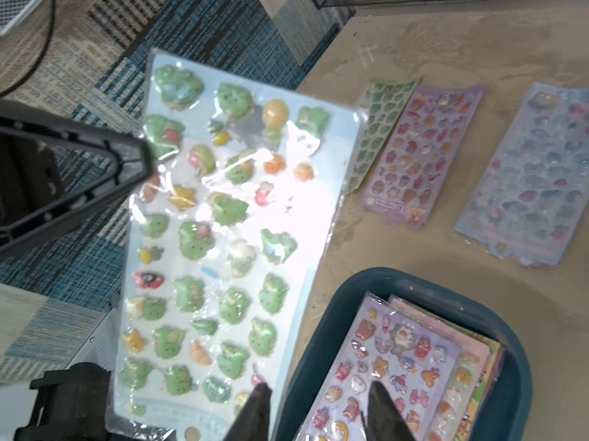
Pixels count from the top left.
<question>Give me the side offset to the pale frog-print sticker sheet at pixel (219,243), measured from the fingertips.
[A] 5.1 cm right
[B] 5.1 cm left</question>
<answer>[B]</answer>
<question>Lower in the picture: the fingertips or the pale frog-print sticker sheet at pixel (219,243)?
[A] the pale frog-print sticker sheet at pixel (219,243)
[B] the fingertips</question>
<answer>[B]</answer>
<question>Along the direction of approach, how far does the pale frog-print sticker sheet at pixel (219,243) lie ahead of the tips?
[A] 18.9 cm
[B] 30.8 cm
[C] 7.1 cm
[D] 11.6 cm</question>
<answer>[C]</answer>
